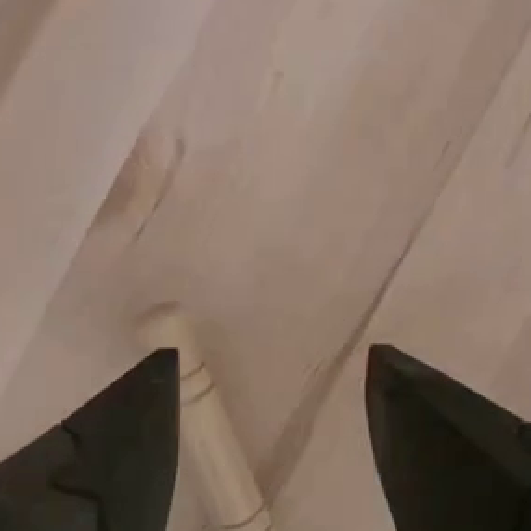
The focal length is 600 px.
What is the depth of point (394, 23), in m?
0.187
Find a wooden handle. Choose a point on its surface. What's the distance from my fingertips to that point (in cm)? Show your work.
Where the fingertips would meet: at (277, 371), depth ≈ 10.9 cm
Wooden handle: at (238, 515), depth ≈ 18.5 cm
Forward = object depth − fingertip depth = 18.5 − 10.9 = 7.6 cm
Right of the fingertips ≈ -0.4 cm
Down from the fingertips ≈ 5.8 cm
Straight-line distance = √(forward² + right² + down²) = √(7.6² + (-0.4)² + 5.8²) = 9.6 cm
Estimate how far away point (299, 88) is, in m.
0.187
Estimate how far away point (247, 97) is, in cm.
18.6
